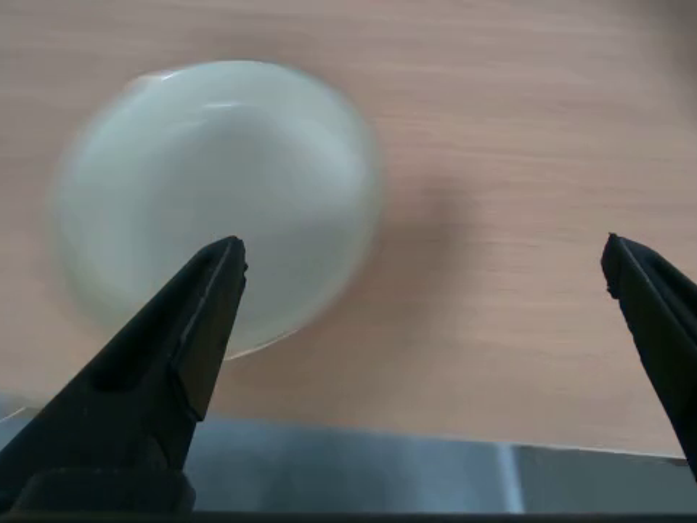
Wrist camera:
Is the surface at [50, 84] more remote from the camera than the surface at [681, 118]? True or false?
=> true
Could you estimate how far the surface at [424, 207] is from the camera? Roughly is fine.
=> 26 cm
How far away from the viewer does the surface at [686, 29] sit? Roughly is fine.
=> 28 cm
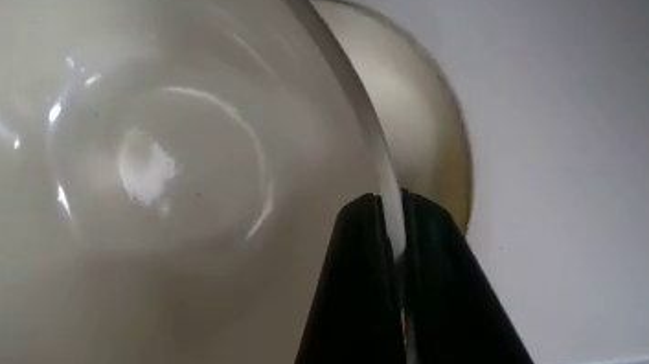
Is the surface at [640, 337] more remote from the camera than the surface at [39, 300]? True or false?
=> true
Could you estimate how far the surface at [129, 249] is from the camera? Roughly is fine.
=> 19 cm
How far away from the viewer does the surface at [622, 304] sit? Roughly is fine.
=> 23 cm
